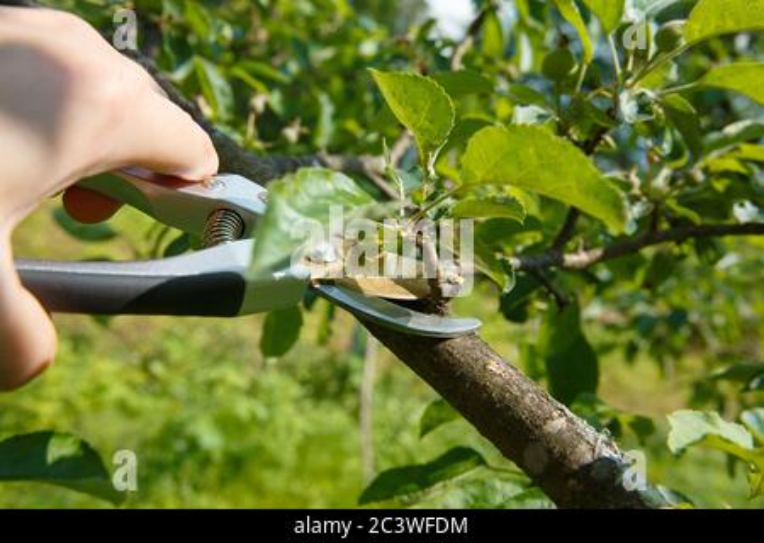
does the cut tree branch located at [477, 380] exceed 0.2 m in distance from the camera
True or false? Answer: True.
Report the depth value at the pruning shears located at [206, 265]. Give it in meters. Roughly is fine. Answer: The camera is 0.48 m from the pruning shears located at [206, 265].
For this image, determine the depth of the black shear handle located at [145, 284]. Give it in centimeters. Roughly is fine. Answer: Somewhere near 46 cm.
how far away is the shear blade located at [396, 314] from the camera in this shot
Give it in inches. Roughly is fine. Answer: The depth is 19 in.
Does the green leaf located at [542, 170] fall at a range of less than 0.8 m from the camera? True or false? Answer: True.
